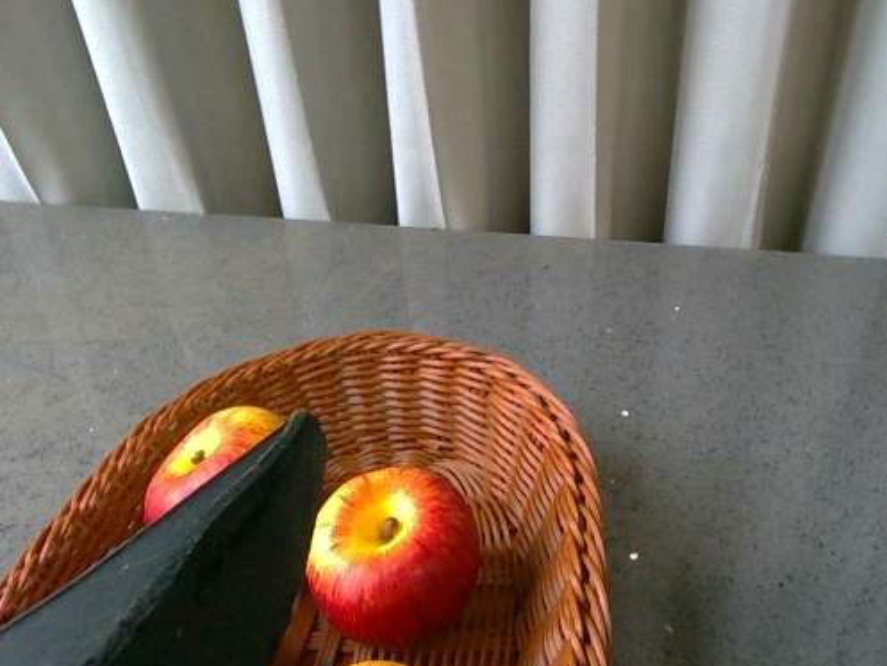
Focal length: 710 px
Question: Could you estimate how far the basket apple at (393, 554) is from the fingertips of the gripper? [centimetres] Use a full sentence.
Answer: The basket apple at (393, 554) sits 20.4 centimeters from the gripper's fingertips.

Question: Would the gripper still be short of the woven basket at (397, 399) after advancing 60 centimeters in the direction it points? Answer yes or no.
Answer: No

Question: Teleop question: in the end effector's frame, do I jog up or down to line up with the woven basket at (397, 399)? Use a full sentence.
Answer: To aim directly at the woven basket at (397, 399), the end effector must shift, in its own frame, down.

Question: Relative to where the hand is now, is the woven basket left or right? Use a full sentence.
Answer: To reach the woven basket, the hand has to go left.

